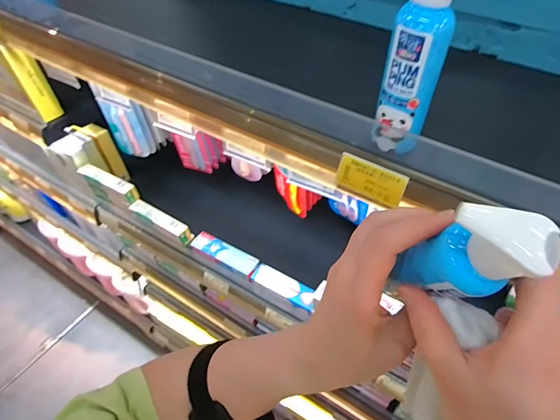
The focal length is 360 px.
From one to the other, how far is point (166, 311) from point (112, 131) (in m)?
0.672

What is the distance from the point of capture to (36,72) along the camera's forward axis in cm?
71.5

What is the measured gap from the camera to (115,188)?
0.830m

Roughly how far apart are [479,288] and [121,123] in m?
0.821

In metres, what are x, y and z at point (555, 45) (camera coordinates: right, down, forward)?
(0.330, -0.197, 0.398)

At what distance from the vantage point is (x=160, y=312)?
1.288m

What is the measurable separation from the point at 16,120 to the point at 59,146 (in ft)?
0.354

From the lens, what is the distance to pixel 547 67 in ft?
1.366

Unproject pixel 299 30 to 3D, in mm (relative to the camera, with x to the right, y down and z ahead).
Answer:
(52, -459, 914)

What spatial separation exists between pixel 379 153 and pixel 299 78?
76.4cm

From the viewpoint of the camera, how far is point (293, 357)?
274 mm

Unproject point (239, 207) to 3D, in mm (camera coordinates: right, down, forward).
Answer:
(-107, -6, 982)

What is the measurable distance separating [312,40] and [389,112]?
29.00 inches

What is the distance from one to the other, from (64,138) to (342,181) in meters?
0.723

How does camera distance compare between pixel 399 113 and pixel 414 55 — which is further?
pixel 399 113

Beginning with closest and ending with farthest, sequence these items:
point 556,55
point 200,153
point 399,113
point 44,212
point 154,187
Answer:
point 399,113
point 556,55
point 200,153
point 154,187
point 44,212

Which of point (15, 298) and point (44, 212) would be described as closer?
point (44, 212)

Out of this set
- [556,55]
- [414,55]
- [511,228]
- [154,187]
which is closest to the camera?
[511,228]

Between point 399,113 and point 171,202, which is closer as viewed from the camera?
point 399,113

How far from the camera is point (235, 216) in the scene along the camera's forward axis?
99.0 centimetres

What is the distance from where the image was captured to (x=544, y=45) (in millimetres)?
405

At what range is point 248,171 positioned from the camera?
0.777 m

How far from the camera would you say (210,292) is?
0.911 meters
